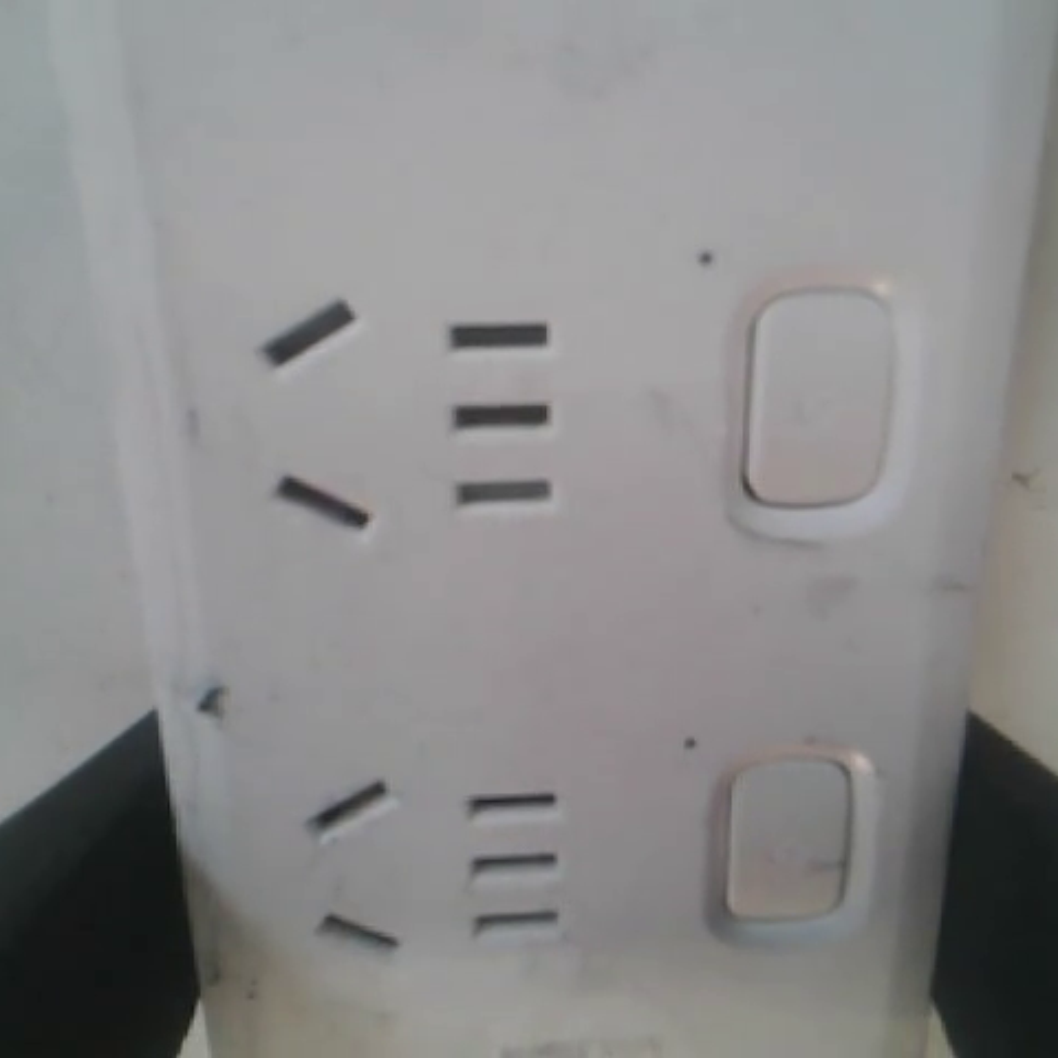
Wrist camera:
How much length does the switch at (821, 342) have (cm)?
approx. 1.5 cm

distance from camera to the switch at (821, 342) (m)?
approx. 0.073 m

